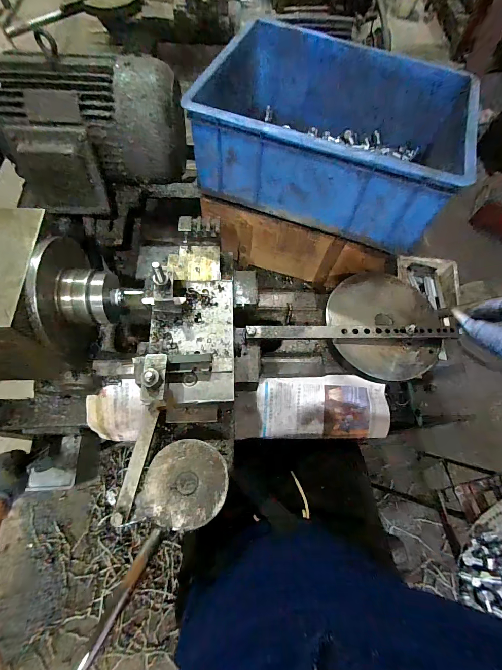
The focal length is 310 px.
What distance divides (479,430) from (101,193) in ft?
5.032

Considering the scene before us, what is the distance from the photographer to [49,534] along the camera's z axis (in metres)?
1.083

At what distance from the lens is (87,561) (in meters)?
1.060

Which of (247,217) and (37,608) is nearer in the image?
(247,217)

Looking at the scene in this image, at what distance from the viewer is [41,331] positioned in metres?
0.352

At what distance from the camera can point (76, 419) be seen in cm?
58.3

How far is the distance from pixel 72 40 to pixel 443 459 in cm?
192.5

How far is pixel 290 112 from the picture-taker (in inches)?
25.11

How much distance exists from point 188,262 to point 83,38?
3.638 feet

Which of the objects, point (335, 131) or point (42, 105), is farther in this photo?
point (335, 131)

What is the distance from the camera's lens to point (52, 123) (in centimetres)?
49.8

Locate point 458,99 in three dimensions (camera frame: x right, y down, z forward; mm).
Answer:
(360, -408, 542)

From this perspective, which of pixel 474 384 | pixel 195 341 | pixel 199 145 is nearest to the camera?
pixel 195 341

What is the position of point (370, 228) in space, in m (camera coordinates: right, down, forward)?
(0.190, -0.169, 0.498)

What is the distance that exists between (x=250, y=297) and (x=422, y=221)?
0.279 metres

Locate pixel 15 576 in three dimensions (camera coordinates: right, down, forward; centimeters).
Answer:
(-79.3, 81.2, 105.3)

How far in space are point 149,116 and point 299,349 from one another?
0.451 m

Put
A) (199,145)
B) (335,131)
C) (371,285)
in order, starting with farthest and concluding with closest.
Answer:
(335,131)
(371,285)
(199,145)

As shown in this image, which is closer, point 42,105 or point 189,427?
point 189,427

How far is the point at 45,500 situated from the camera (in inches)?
44.35

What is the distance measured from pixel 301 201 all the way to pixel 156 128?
0.891ft

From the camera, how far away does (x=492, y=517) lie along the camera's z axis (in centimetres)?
59.6

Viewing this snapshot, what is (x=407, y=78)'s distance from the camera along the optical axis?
1.779ft
